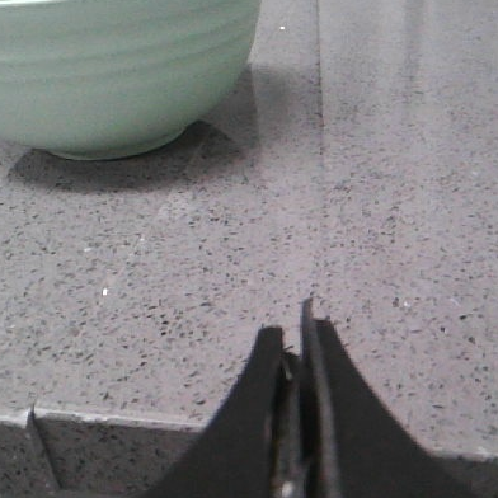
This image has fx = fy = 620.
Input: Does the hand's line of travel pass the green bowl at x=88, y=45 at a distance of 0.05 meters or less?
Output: no
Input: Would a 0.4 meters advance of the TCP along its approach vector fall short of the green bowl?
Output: no
